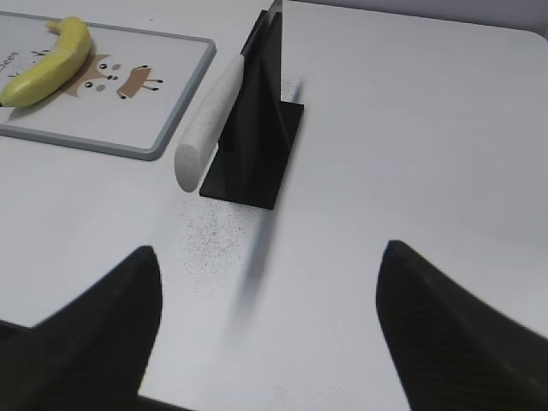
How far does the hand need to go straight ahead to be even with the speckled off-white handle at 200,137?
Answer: About 15.6 centimetres
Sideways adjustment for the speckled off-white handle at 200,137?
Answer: Left 4.2 centimetres
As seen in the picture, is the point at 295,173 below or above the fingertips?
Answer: Above
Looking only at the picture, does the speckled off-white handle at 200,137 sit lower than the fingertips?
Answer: No
